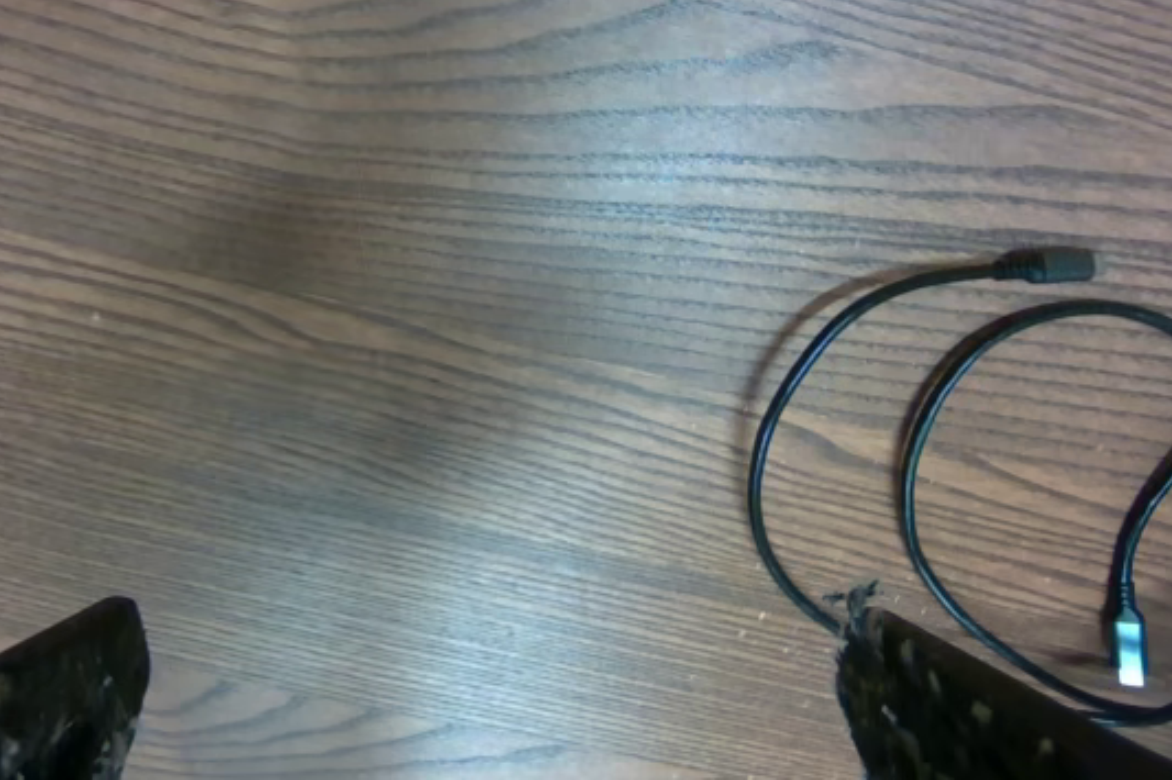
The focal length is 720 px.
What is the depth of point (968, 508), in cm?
27.3
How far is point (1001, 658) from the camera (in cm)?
29.1
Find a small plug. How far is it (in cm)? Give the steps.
Pixel: (1041, 264)
Edge pixels: (994, 264), (1096, 264)
Apparent size = 1096 - 994 = 102 px
Real size ≈ 3.5 cm
Depth = focal length * real size / apparent size = 720 * 3.5 / 102 = 24.7 cm
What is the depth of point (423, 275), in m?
0.25
